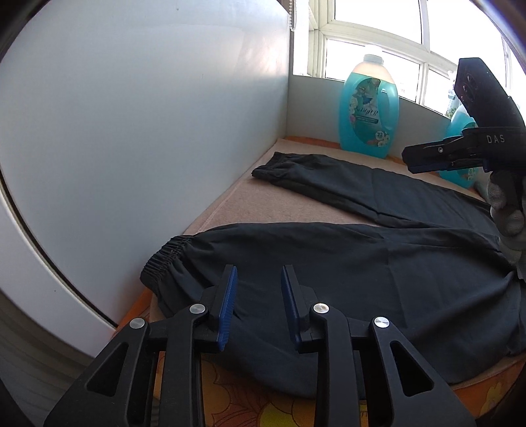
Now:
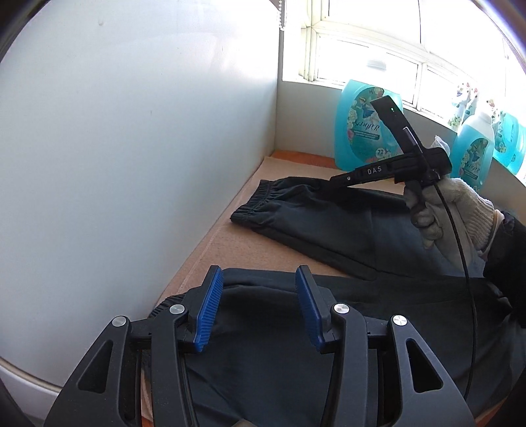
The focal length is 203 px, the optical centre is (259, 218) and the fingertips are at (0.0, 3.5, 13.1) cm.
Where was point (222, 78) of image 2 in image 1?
[247, 65]
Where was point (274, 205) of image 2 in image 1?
[288, 163]
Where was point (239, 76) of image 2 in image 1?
[259, 65]
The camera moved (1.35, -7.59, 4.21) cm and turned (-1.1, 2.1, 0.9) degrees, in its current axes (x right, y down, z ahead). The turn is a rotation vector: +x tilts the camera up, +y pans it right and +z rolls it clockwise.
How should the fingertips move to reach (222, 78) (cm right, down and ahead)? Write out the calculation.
In image 1: (247, 65)
Lens distortion: too large to triangulate
Depth ≈ 19.9 cm
Right of the camera ≈ -4.4 cm
Down from the camera ≈ -16.9 cm
From the fingertips = (right, down, depth) - fingertips = (-4.4, -16.9, 19.9) - (0.0, 3.5, 13.1) = (-4.4, -20.4, 6.8) cm
Between the fingers? no
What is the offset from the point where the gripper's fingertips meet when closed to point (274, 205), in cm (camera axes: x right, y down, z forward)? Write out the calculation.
In image 1: (288, 163)
Lens distortion: small
Corrected for the turn = (288, 163) rotated by (1.1, -2.1, -0.9) degrees = (280, 159)
Shift in y = 159 - 205 = -46 px
Pixels from centre = 159 - 218 = -59 px
Depth = (focal length · move down - pixels from centre · move ahead) / shift = (203 · (-7.59) - (-59) · 4.21) / (-46) = (-1540.77 - (-248.39)) / (-46) = -1292.38 / (-46) = 28.1 cm
Right of the camera = (x - centre x) · depth / focal length = (274 - 259) · 28.1 / 203 = 2.1 cm
Down from the camera = (y - centre y) · depth / focal length = (205 - 218) · 28.1 / 203 = -1.8 cm
From the fingertips = (right, down, depth) - fingertips = (2.1, -1.8, 28.1) - (0.0, 3.5, 13.1) = (2.1, -5.3, 15.0) cm
Between the fingers? no
